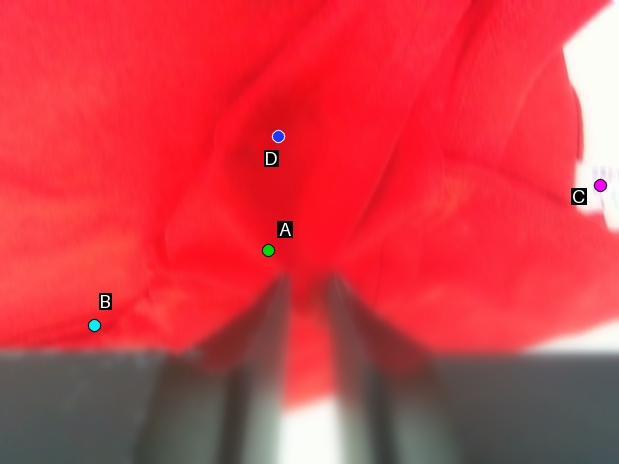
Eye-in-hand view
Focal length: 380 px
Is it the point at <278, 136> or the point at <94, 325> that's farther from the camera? The point at <94, 325>.
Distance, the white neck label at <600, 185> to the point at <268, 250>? 5.9 inches.
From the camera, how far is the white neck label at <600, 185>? 6.6 inches.
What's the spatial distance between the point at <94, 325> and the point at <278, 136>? 6.5 inches.
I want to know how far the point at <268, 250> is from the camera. 6.4 inches.
